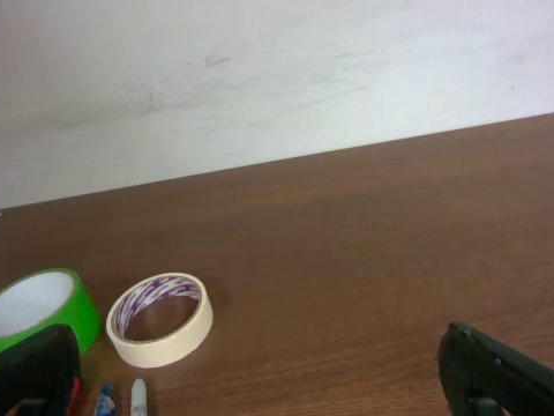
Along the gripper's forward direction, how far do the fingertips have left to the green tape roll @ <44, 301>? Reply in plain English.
The gripper's remaining advance to be level with the green tape roll @ <44, 301> is 8 inches.

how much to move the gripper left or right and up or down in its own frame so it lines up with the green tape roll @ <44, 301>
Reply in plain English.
The in-plane displacement from the gripper axis to the green tape roll @ <44, 301> amounts to 8 inches left and 7 inches down.

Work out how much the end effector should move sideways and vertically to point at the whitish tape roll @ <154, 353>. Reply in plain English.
Lining the jaws up with the whitish tape roll @ <154, 353> requires a translation of 3 inches left and 6 inches down.

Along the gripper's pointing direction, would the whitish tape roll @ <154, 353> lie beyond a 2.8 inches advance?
yes

